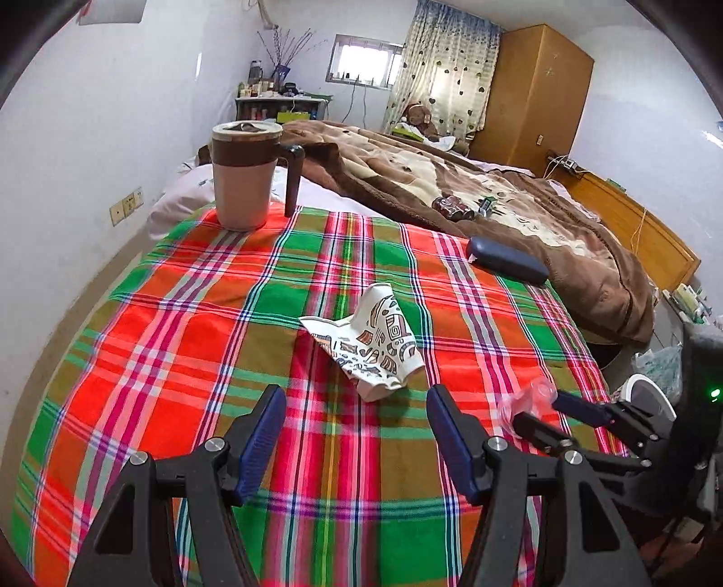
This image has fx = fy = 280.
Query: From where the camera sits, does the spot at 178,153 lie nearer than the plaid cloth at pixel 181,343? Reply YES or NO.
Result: NO.
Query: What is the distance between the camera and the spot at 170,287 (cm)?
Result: Approximately 22.7cm.
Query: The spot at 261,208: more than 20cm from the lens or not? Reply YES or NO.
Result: YES.
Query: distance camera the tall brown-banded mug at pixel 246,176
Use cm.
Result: Approximately 27.1cm.
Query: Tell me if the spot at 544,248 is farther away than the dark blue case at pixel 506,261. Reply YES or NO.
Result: YES.
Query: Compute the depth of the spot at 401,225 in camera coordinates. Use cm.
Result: Approximately 40.2cm.
